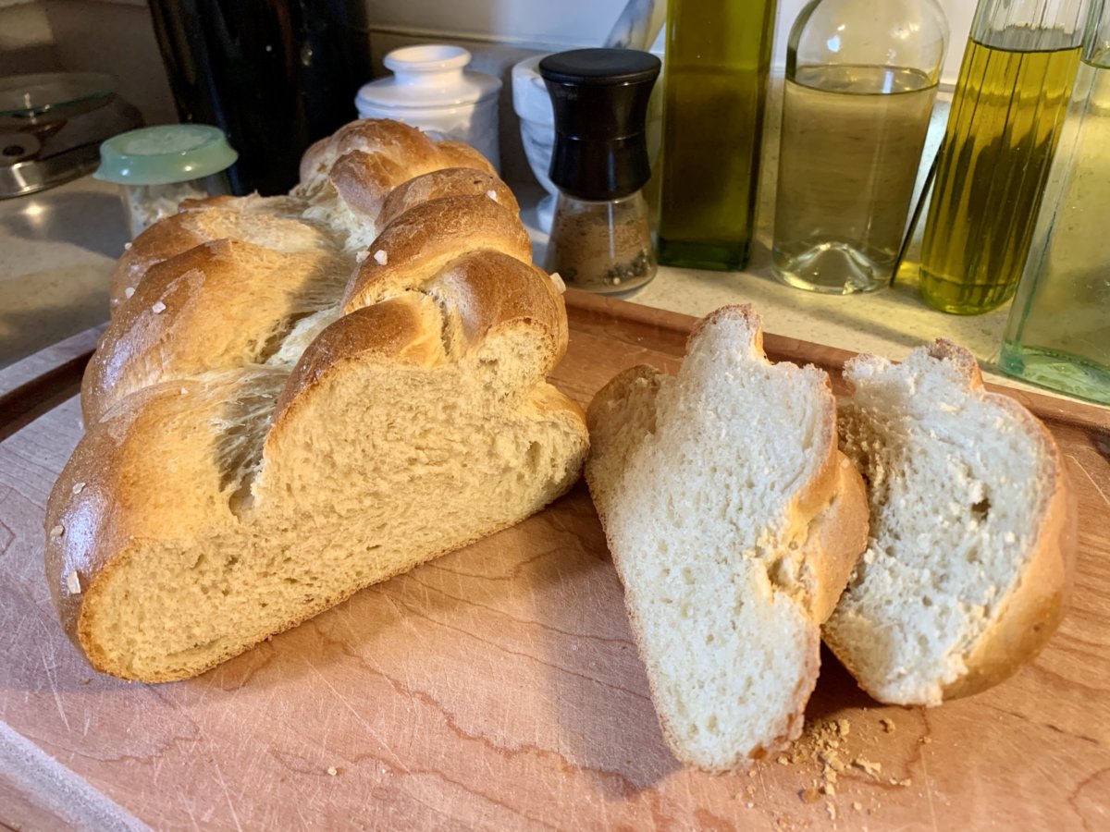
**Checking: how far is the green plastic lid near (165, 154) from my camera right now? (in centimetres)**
It's 56.9cm away.

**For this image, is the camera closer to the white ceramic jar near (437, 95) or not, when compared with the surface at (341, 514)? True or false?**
False

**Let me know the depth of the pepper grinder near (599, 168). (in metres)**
Around 0.556m.

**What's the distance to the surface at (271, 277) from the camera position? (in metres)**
The camera is 0.486m from the surface at (271, 277).

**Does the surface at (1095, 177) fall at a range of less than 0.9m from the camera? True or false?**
True

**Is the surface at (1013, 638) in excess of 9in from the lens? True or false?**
True

